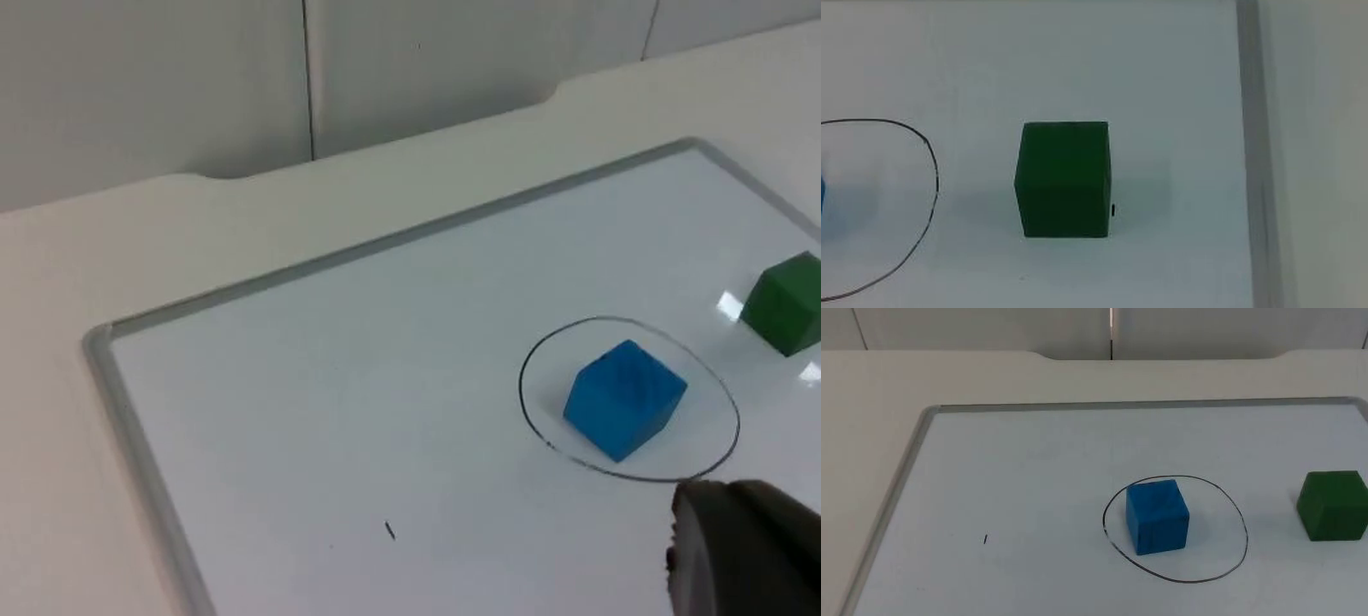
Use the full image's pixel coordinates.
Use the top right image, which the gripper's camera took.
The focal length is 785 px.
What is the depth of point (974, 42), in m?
0.58
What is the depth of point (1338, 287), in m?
0.43
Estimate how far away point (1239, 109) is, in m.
0.52
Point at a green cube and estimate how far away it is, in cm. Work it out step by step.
Position in the image: (1065, 179)
Edge pixels: (1062, 121), (1062, 237)
Apparent size = 237 - 121 = 116 px
Real size ~ 6.7 cm
Depth = focal length * real size / apparent size = 785 * 6.7 / 116 = 45.3 cm
